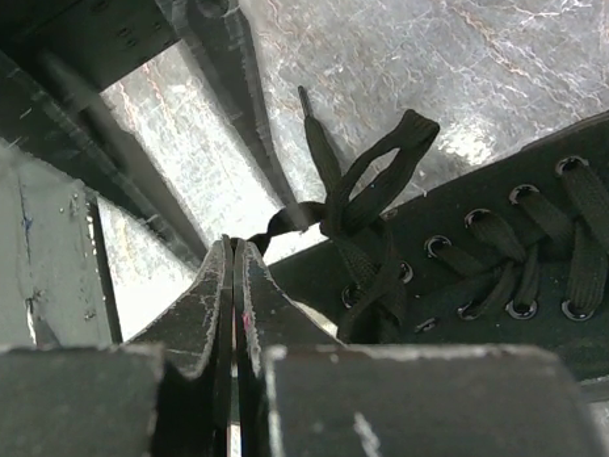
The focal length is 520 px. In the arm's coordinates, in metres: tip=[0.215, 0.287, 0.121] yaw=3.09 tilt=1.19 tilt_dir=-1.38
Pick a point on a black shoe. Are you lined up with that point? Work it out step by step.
Black shoe: at (538, 248)
Spot straight below the gripper: (306, 268)
Offset right in the picture ≈ 0.076 m
Offset up in the picture ≈ 0.004 m
Picture right, in the arm's axes = (cos(yaw), sin(yaw)) = (cos(3.09), sin(3.09)) = (-0.999, 0.052)
Picture up, in the arm's axes = (-sin(yaw), cos(yaw)) = (-0.052, -0.999)
Move = offset right * picture right + offset up * picture up = 0.076 * (-0.999, 0.052) + 0.004 * (-0.052, -0.999) = (-0.076, 0.000) m
New position = tip + move = (0.215, 0.287) + (-0.076, 0.000) = (0.139, 0.287) m
Distance to move = sqrt((-0.076)^2 + 0.000^2) = 0.076 m
Lined up (within 0.02 m)? 0.076 >= 0.02, so no
